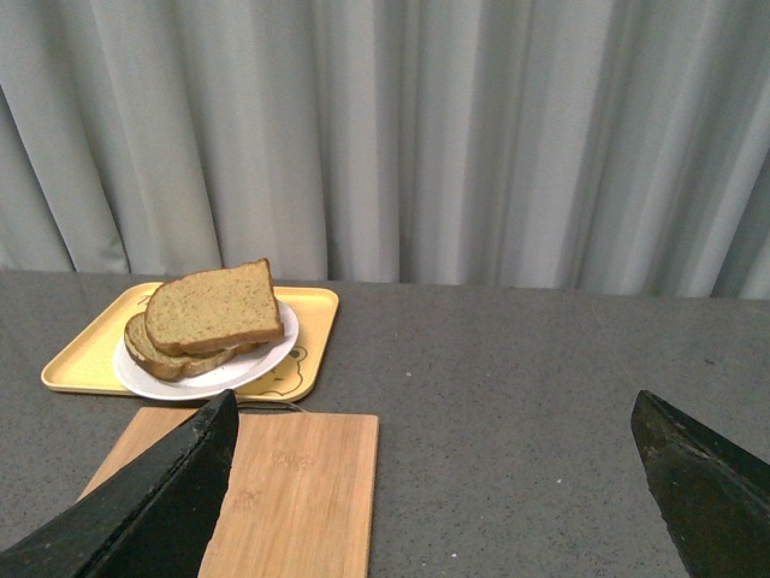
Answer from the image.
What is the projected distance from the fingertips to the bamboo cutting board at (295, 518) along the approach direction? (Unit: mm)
157 mm
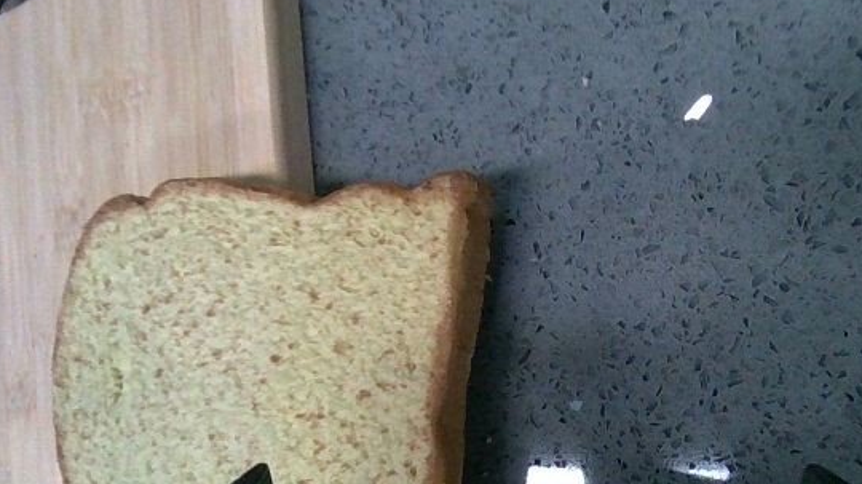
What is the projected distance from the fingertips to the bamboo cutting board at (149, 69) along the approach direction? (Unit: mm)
149 mm
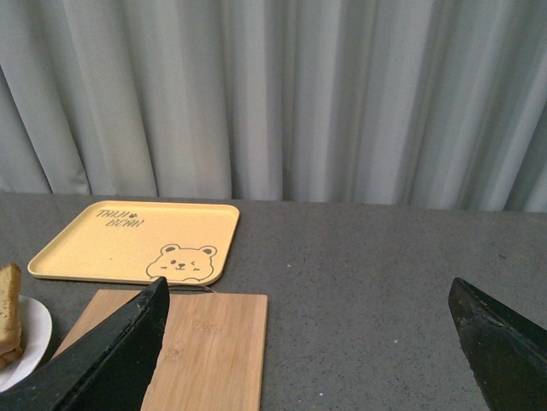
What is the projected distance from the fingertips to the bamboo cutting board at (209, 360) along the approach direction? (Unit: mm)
167 mm
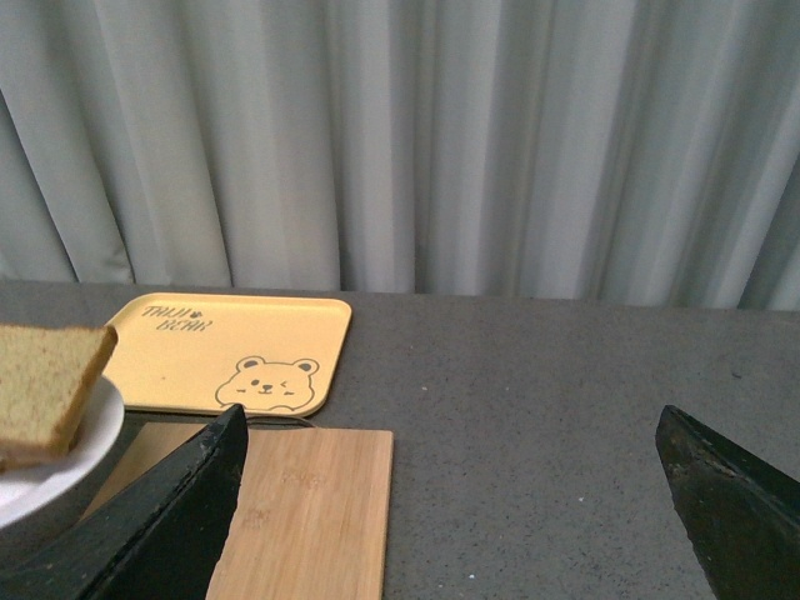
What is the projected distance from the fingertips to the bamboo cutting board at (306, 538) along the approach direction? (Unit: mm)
156 mm
